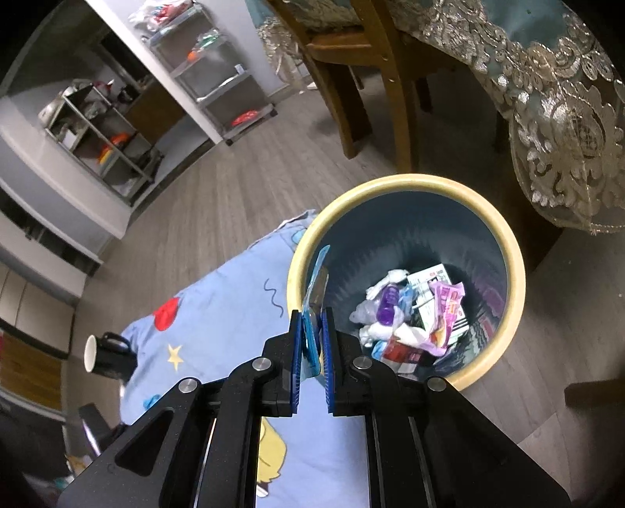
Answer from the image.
When the yellow bin at (508, 250) and the spot at (413, 151) are compared by distance to the camera, the closer is the yellow bin at (508, 250).
A string stretched from the spot at (393, 230) to the yellow bin at (508, 250) would measure 189 millimeters.
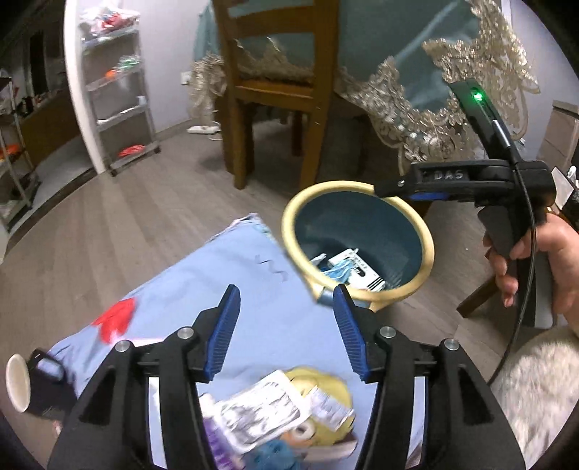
When the light blue cloth at (217, 281) and the wooden chair at (274, 90) are compared by distance to the camera, the closer is the light blue cloth.
A string stretched from the spot at (368, 167) to the light blue cloth at (217, 281) would measure 824 millimeters.
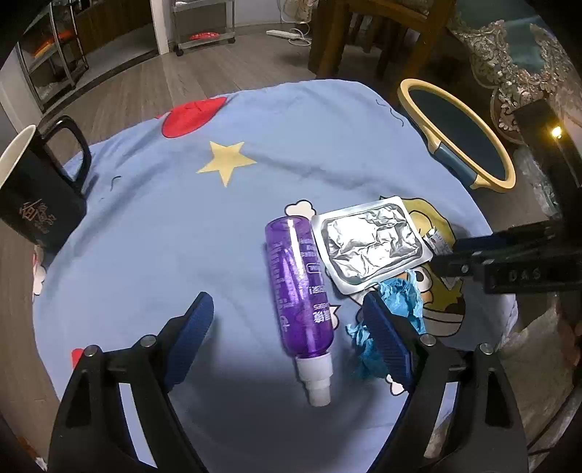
When the spot at (424, 190) and the spot at (160, 327) are compared by distance to the camera, the closer is the spot at (160, 327).
A string stretched from the spot at (211, 333) to the purple plastic bottle at (299, 287) would measure 70 millimeters.
